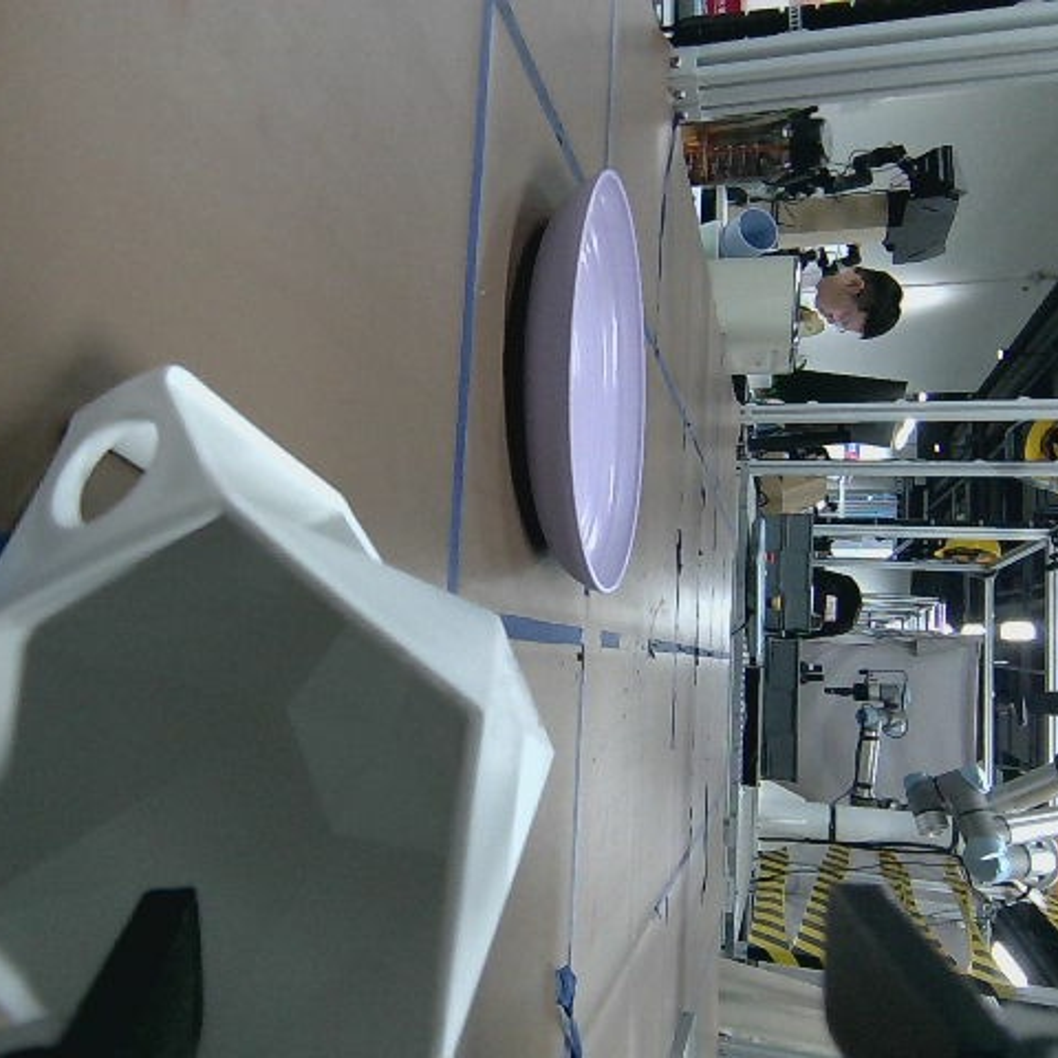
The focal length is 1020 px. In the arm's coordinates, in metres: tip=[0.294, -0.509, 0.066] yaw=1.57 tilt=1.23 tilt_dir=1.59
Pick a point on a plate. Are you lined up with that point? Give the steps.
Plate: pixel (605, 428)
Spot straight below the gripper: (129, 843)
Gap right in the image: about 0.416 m
Gap up in the image: about 0.079 m
Image right, in the arm's axes = (cos(yaw), sin(yaw)) = (cos(1.57), sin(1.57)) = (0.001, 1.000)
Image up, in the arm's axes = (-sin(yaw), cos(yaw)) = (-1.000, 0.001)
Move = gap right * image right + gap up * image up = 0.416 * (0.001, 1.000) + 0.079 * (-1.000, 0.001) = (-0.079, 0.416) m
Target = tip + move = (0.294, -0.509) + (-0.079, 0.416) = (0.215, -0.093) m
Distance to move = sqrt((-0.079)^2 + 0.416^2) = 0.423 m
Lined up (within 0.02 m)? 0.423 >= 0.02, so no
